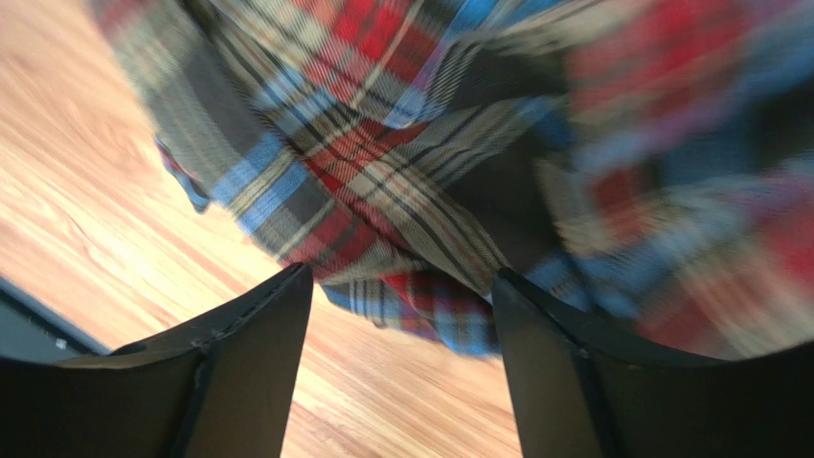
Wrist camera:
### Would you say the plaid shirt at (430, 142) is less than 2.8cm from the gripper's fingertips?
No

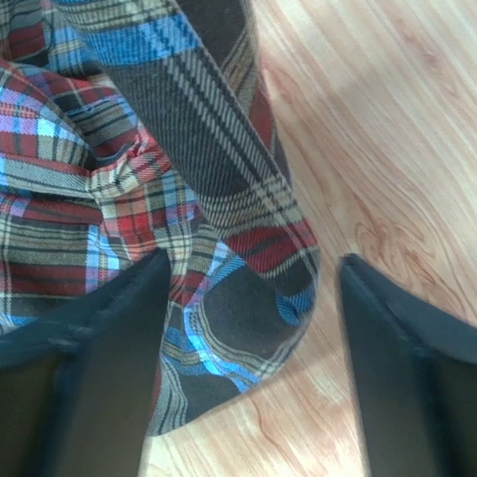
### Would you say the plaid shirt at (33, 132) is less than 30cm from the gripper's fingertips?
Yes

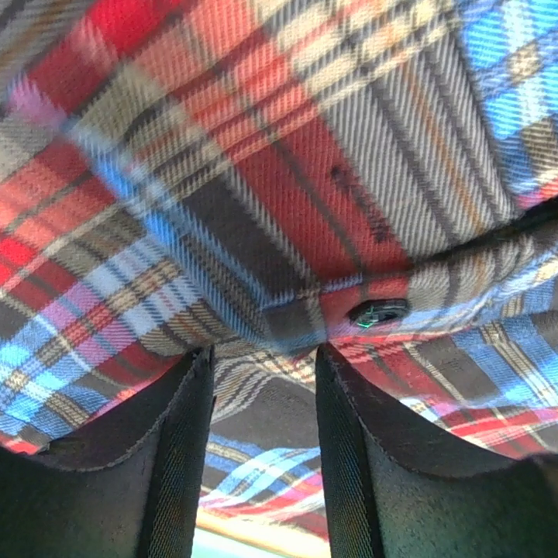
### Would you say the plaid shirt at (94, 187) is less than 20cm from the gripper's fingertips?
Yes

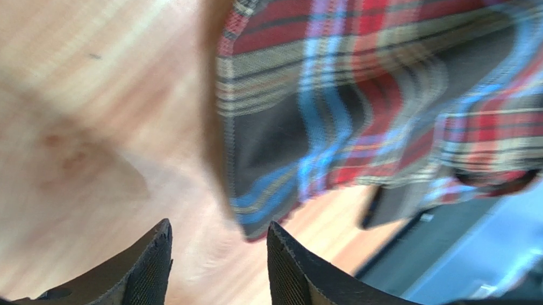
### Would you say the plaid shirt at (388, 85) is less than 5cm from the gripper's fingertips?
No

